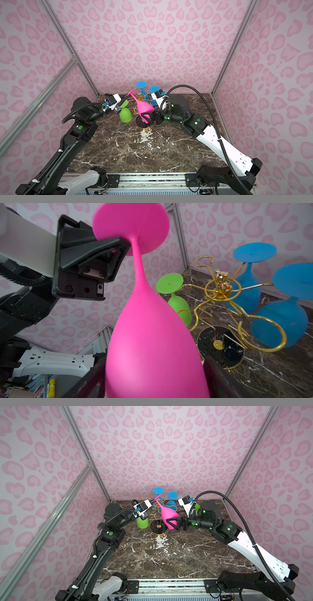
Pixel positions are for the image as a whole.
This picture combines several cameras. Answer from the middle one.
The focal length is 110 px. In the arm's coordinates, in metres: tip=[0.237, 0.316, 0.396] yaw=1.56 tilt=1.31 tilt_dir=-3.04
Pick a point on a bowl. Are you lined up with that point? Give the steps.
Bowl: at (152, 338)
Where the gripper would land, going straight down: (154, 363)
Gap right in the image ≈ 0.014 m
Gap up in the image ≈ 0.000 m
Image right, in the arm's axes = (cos(yaw), sin(yaw)) = (cos(1.56), sin(1.56)) = (0.011, 1.000)
Image up, in the arm's axes = (-sin(yaw), cos(yaw)) = (-1.000, 0.011)
Move = gap right · image right + gap up · image up = 0.014 · (0.011, 1.000) + 0.000 · (-1.000, 0.011) = (0.000, 0.014) m
New position = tip + move = (0.237, 0.316) + (0.000, 0.014) = (0.237, 0.330) m
Length of the move = √(0.000² + 0.014²) = 0.014 m
Lined up (within 0.02 m)? 0.014 < 0.02, so yes
